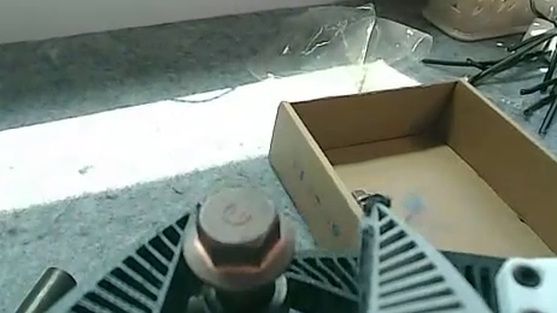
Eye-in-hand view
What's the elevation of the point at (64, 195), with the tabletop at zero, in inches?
~0.0 inches
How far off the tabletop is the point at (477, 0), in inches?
~1.7 inches
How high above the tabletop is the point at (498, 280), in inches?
~6.2 inches
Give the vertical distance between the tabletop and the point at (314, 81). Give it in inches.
~0.0 inches
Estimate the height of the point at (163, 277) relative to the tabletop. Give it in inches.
~6.2 inches
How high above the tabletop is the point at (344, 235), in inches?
~1.2 inches
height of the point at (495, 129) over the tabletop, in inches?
~1.6 inches
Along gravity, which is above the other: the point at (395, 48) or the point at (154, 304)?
the point at (154, 304)
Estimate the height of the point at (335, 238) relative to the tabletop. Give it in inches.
~0.8 inches
